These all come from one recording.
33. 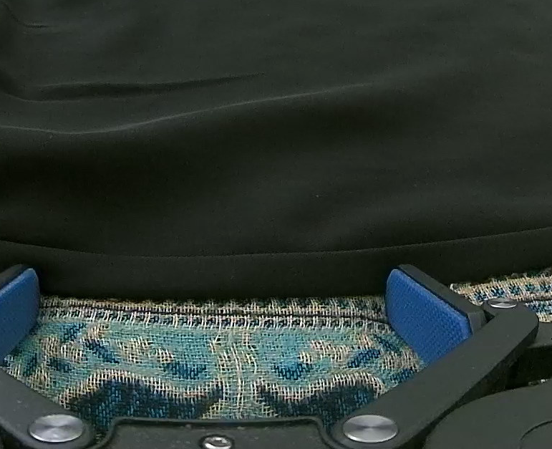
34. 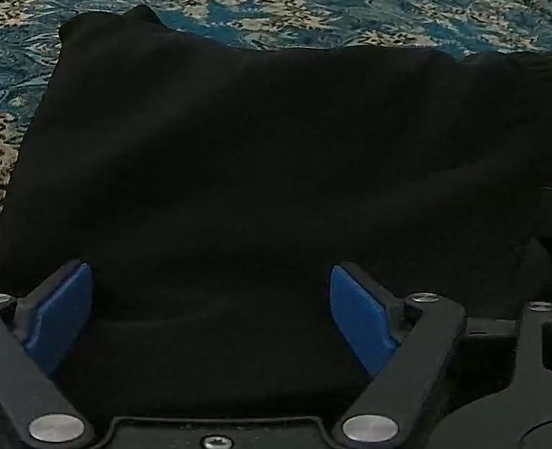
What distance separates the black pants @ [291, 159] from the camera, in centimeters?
Around 20.1cm
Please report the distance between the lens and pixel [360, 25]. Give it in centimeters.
Around 42.2cm
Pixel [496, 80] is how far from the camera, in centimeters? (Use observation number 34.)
Around 23.2cm
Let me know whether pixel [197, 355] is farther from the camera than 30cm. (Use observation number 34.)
No
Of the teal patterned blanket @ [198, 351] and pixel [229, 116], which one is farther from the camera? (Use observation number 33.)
Pixel [229, 116]
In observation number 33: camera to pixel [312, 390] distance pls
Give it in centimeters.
Around 12.4cm
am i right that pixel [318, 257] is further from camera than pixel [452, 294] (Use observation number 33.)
Yes
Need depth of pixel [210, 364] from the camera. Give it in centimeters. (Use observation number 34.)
Around 14.5cm
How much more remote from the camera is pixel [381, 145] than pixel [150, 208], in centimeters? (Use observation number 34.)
Around 3.3cm
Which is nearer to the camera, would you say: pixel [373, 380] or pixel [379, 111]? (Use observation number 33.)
Pixel [373, 380]
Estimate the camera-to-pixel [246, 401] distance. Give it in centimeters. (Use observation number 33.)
Around 12.0cm
